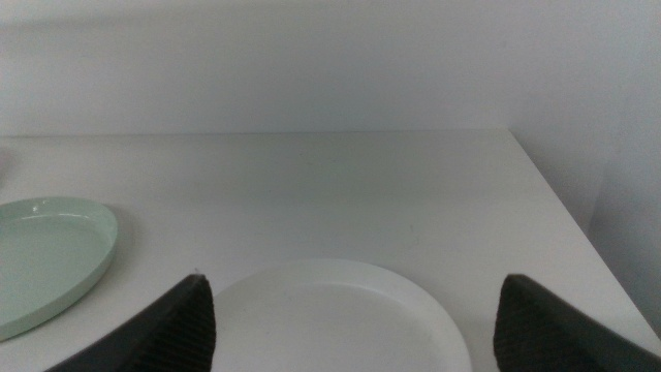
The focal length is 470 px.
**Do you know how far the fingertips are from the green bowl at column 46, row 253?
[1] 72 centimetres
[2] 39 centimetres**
2

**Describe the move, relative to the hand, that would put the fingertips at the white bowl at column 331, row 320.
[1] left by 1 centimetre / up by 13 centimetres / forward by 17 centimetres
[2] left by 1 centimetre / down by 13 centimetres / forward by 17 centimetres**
2

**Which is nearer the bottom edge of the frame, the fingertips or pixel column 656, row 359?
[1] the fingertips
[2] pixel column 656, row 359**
2

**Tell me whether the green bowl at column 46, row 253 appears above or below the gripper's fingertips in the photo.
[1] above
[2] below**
1

